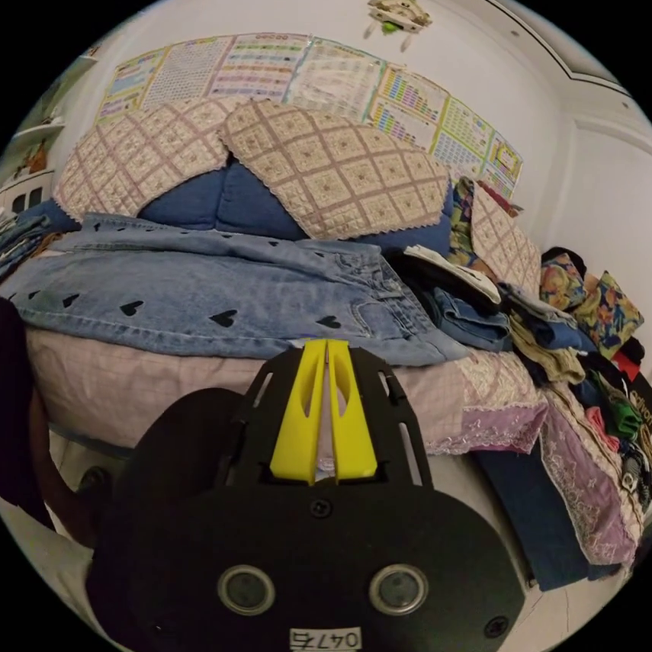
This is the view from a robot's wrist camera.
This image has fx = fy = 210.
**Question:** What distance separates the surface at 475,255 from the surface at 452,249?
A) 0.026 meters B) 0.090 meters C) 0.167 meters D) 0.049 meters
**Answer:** C) 0.167 meters

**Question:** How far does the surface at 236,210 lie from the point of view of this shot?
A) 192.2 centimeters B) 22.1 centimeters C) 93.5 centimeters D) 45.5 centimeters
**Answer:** C) 93.5 centimeters

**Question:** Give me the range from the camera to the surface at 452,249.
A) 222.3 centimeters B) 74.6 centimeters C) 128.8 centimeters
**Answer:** C) 128.8 centimeters

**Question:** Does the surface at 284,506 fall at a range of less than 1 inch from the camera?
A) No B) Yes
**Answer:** A) No

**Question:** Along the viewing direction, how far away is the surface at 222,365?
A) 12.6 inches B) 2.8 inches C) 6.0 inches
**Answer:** A) 12.6 inches

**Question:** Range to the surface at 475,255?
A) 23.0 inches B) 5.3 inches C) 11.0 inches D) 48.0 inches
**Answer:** D) 48.0 inches

